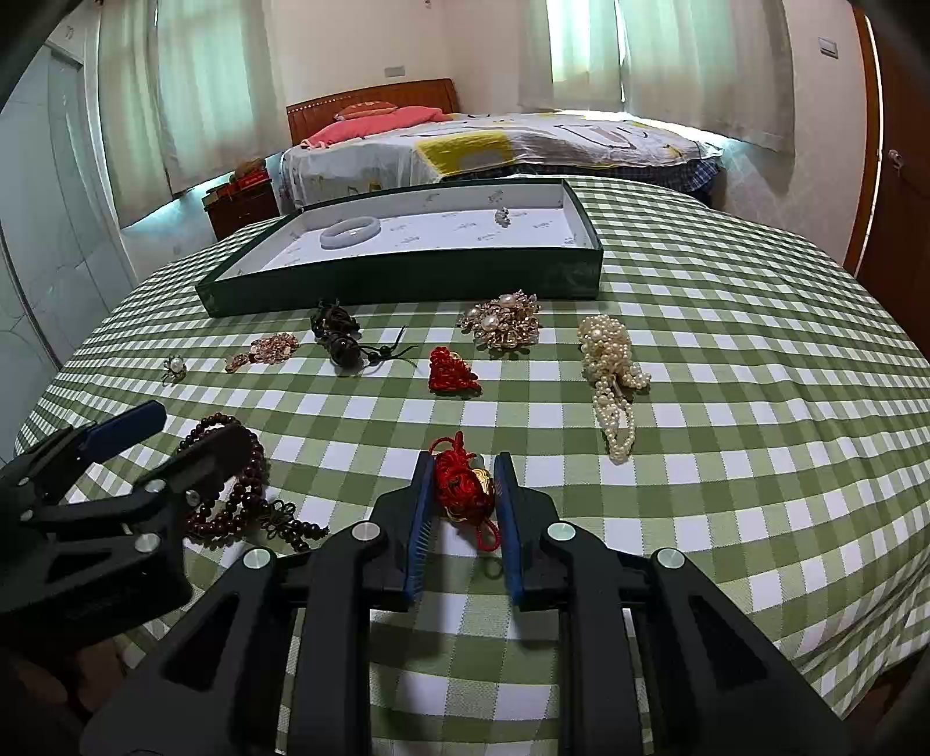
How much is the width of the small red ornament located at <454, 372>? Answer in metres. 0.021 metres
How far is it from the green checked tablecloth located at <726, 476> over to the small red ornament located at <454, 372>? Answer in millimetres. 131 millimetres
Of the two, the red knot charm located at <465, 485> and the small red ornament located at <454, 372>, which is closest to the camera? the red knot charm
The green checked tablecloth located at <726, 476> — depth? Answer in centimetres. 11.4 centimetres
